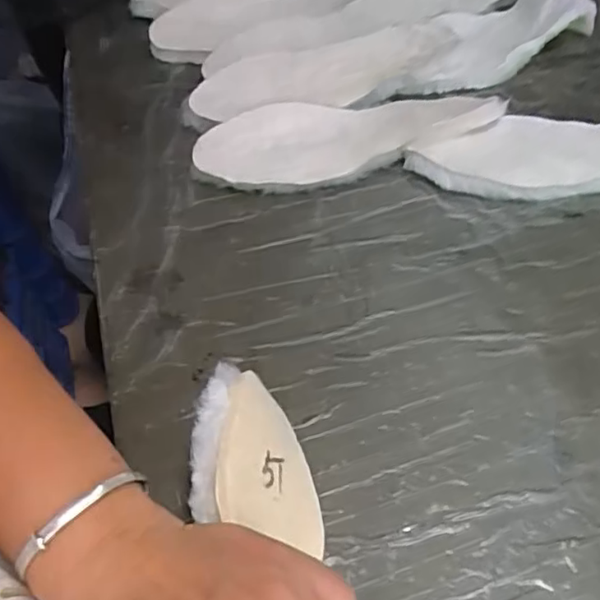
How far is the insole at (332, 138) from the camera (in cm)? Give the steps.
Edges: (202, 134), (494, 121)
Actual size ≈ 25.3 cm
Apparent size = √((494 - 202)² + (134 - 121)²) = 292 px
Focal length ≈ 600 px
Distance from the camera = focal length × actual size / apparent size = 600 × 25.3 / 292 = 52.0 cm
